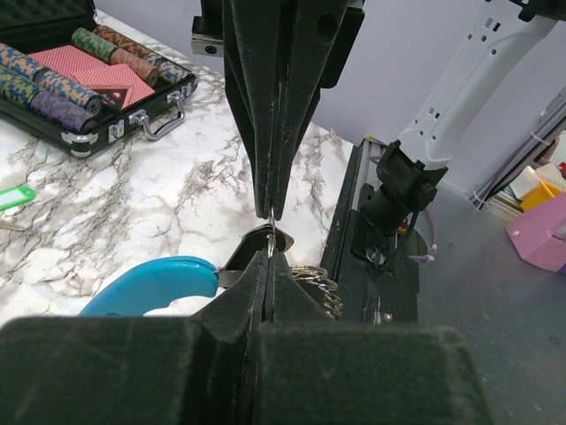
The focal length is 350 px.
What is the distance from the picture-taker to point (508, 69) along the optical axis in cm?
36.8

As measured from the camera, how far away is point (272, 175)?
0.482ft

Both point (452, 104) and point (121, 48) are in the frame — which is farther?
point (121, 48)

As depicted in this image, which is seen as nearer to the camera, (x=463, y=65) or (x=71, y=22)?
(x=463, y=65)

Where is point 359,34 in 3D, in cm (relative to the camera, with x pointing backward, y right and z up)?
(-68.3, 14.7, 36.3)

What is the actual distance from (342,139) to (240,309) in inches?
28.27

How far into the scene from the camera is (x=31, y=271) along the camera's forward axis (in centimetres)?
31.4

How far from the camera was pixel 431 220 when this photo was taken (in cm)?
65.7

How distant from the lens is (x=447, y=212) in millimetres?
712

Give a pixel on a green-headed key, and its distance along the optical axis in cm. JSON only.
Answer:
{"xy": [12, 197], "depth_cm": 35.5}

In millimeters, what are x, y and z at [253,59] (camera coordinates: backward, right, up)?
(-127, -12, 58)

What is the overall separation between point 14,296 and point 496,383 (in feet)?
1.780

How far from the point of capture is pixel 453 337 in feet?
0.111

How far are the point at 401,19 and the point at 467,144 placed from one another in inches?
11.46

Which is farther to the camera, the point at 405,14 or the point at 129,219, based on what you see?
the point at 405,14

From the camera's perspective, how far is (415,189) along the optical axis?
0.476 metres

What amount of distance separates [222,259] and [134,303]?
25.2 centimetres

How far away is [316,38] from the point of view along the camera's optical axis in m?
0.125
